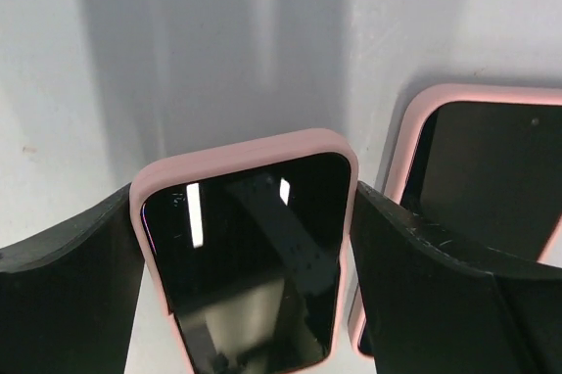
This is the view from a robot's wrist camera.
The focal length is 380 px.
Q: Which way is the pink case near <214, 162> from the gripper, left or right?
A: left
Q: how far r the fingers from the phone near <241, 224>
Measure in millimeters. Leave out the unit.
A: 23
